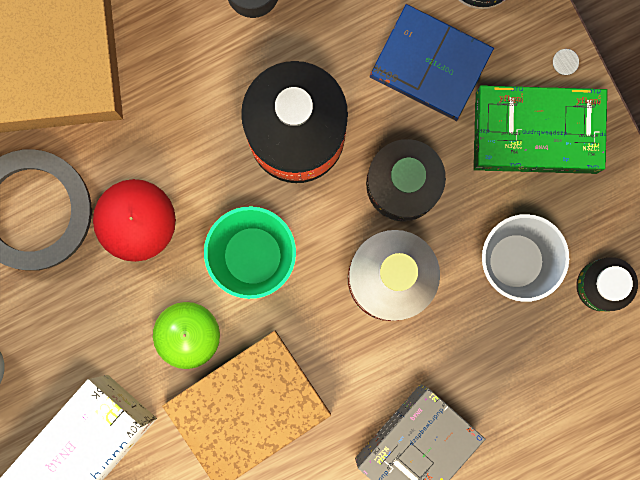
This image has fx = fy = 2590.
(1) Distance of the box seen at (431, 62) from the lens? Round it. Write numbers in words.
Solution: Two hundred thirty-five centimetres
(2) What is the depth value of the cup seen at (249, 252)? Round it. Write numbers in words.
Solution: Two hundred thirty-six centimetres
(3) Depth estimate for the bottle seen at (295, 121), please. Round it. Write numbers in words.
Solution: Two hundred six centimetres
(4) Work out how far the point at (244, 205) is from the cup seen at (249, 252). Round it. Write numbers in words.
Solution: Four centimetres
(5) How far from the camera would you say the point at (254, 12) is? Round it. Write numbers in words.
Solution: Two hundred thirty-three centimetres
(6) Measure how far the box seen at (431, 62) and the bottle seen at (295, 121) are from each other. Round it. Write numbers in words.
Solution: Thirty-two centimetres
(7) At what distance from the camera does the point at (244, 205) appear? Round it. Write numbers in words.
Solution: Two hundred thirty-seven centimetres
